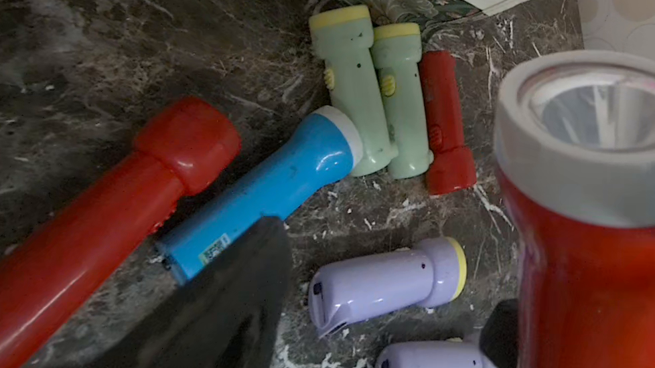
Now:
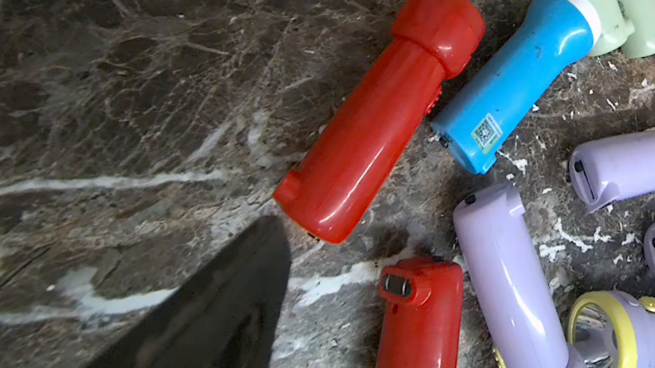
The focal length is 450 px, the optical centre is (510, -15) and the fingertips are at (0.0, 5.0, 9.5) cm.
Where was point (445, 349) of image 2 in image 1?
out of view
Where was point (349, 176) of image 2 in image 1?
[28, 307]
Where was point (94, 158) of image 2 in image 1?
out of view
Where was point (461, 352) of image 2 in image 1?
out of view
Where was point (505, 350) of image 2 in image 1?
out of view
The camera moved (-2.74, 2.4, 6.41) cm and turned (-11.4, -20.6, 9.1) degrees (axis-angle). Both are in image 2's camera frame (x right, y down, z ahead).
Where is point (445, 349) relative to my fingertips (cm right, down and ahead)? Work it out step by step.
Same point in image 1: out of view, so can't triangulate
Depth by eye: about 20.3 cm
Right of the camera: about -2.9 cm
Down from the camera: about 15.4 cm
From the fingertips = (right, down, depth) - fingertips = (-2.9, 15.4, 20.3) - (0.0, 5.0, 9.5) = (-2.9, 10.4, 10.8) cm
If I closed now, would that point be between the fingertips? no
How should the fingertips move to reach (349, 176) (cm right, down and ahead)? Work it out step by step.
Same point in image 1: (28, 307)
Lens distortion: small
Without the rotation = (28, 307) rotated by (11.4, 20.6, -9.1) degrees = (345, 174)
Shift in x = 345 - 349 = -4 px, too small to triangulate
Depth by eye: about 19.8 cm
Right of the camera: about -7.1 cm
Down from the camera: about 7.9 cm
From the fingertips = (right, down, depth) - fingertips = (-7.1, 7.9, 19.8) - (0.0, 5.0, 9.5) = (-7.1, 2.9, 10.3) cm
If I closed now, would that point be between the fingertips? no
